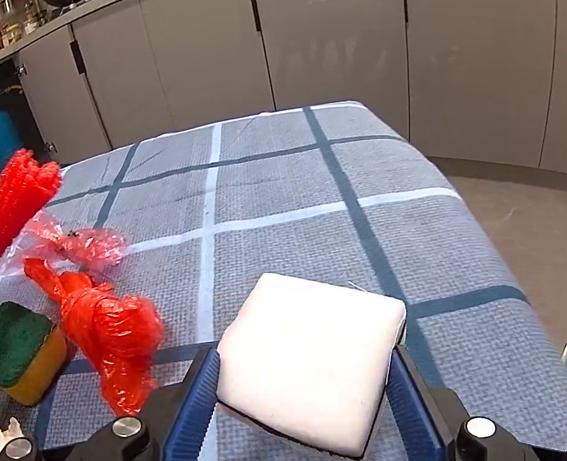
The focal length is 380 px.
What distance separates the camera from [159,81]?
1283 millimetres

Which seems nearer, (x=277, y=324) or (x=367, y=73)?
(x=277, y=324)

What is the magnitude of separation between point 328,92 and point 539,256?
76.5 centimetres

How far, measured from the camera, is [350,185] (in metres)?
0.290

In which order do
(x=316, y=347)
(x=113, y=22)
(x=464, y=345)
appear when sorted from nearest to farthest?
1. (x=316, y=347)
2. (x=464, y=345)
3. (x=113, y=22)

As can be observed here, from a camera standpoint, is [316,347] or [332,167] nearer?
[316,347]

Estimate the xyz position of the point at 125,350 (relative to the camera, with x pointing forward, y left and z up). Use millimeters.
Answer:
(161, 74, -54)

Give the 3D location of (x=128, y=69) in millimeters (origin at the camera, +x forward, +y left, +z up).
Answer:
(1285, 588, 619)

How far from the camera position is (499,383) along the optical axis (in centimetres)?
14.3

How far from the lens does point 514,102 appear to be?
0.911 metres

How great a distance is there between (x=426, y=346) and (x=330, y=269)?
3.02 inches

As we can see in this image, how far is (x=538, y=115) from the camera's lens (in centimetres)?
90.0

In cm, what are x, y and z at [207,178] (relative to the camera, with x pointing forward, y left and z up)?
(33.9, 6.8, 4.7)

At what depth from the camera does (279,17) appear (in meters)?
1.008

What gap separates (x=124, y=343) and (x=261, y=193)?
0.173 m

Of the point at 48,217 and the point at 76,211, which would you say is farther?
the point at 76,211

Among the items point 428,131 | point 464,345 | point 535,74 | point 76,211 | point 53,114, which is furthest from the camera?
point 53,114

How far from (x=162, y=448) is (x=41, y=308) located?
0.769ft

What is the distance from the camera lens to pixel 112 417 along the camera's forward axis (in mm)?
165

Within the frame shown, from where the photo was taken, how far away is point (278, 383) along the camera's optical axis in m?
0.109

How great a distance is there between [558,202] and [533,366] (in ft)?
3.667

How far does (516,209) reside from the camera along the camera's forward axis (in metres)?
0.986

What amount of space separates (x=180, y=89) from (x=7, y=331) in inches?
48.83
